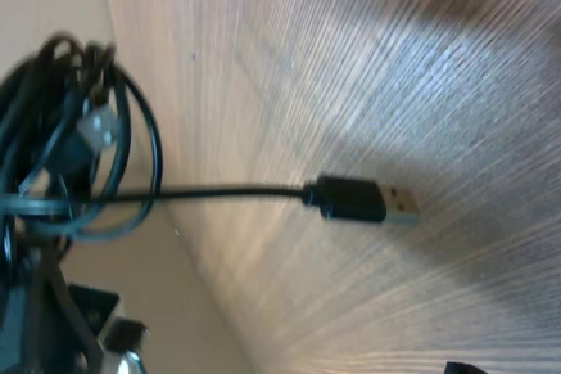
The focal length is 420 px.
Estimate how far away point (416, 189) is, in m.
0.18
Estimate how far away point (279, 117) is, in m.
0.27
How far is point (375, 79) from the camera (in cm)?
17.5
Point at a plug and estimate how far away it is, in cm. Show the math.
Location: (348, 198)
Endpoints: (306, 194), (416, 206)
Span in pixels = sqrt((416 - 306)**2 + (206 - 194)**2) = 111 px
Real span ~ 5.1 cm
Depth = focal length * real span / span in pixels = 420 * 5.1 / 111 = 19.3 cm
